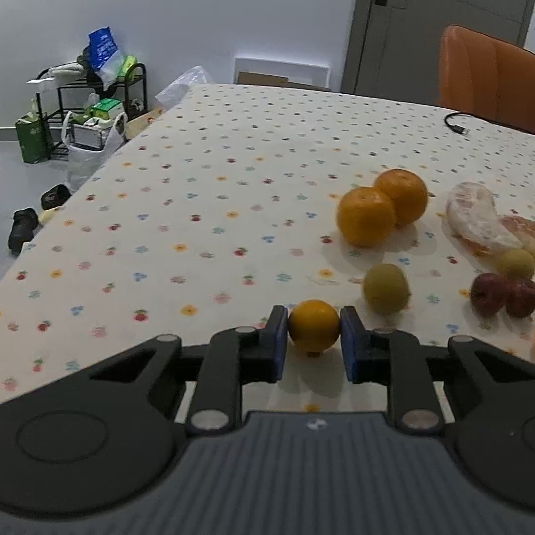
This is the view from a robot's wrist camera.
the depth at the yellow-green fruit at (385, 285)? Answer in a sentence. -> The camera is 18.2 cm from the yellow-green fruit at (385, 285).
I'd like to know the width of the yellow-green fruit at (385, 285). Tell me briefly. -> About 2.4 cm, judging by the image.
